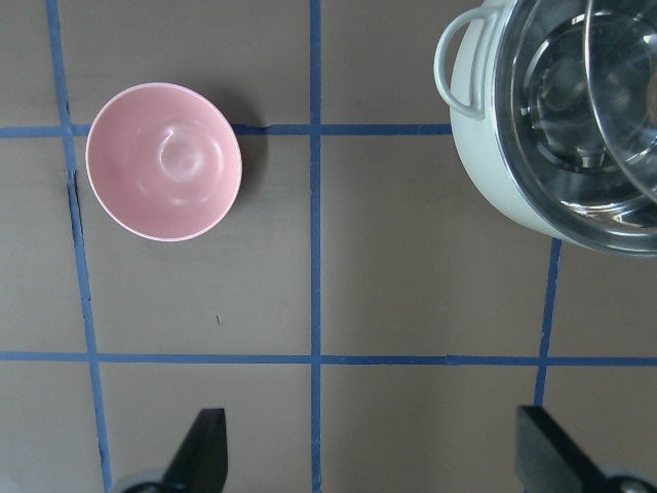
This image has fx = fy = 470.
Let me know the depth of the point at (3,91). (in mm) Tell me briefly.
Answer:
449 mm, roughly.
Let me know the depth of the point at (400,406). (in mm) Tell me briefly.
Answer:
513 mm, roughly.
Let me know the depth of the point at (554,462). (in mm) Tell me briefly.
Answer:
120 mm, roughly.
Let me know the depth of the point at (125,416). (in mm) Tell me briefly.
Answer:
523 mm, roughly.
Let me know the depth of the point at (54,24). (in mm) Tell me briefly.
Answer:
435 mm, roughly.
Let me know the depth of the point at (262,141). (in mm) Tell me briefly.
Answer:
455 mm, roughly.
